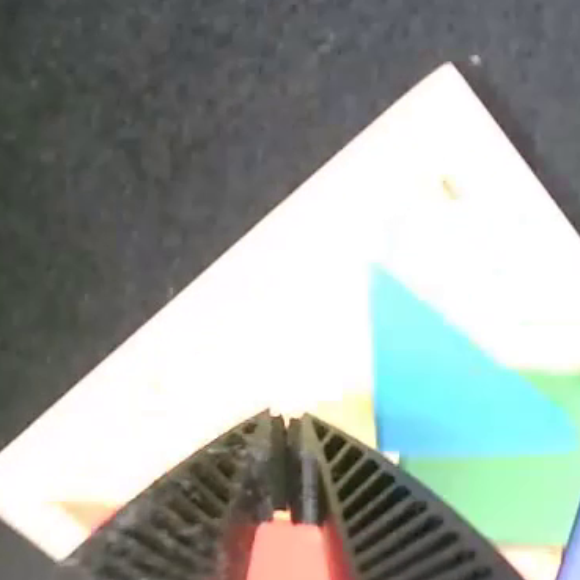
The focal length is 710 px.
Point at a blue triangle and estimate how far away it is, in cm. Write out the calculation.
Location: (448, 401)
Edge pixels: (402, 453), (480, 350)
Size in pixels = √((480 - 402)² + (453 - 350)²) = 129 px
Physical size ≈ 2.7 cm
Distance from the camera = focal length · physical size / size in pixels = 710 · 2.7 / 129 = 14.9 cm
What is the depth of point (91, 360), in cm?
14.2
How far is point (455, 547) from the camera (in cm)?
9.5
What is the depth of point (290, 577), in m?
0.158
